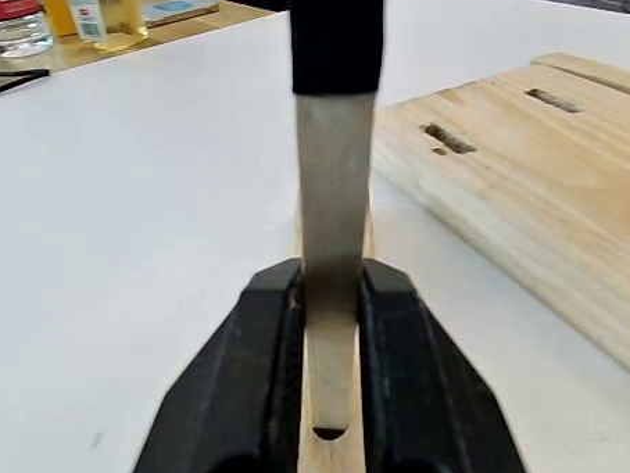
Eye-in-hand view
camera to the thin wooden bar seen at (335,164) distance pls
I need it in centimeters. The camera is 7 cm from the thin wooden bar seen at (335,164).
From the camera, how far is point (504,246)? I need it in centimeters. Maybe 17 cm.
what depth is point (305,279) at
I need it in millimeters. I'd estimate 84 mm.
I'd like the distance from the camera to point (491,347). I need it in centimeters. 14 cm from the camera.
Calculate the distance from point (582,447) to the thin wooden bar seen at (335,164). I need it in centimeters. My estimate is 11 cm.
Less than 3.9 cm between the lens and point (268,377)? no
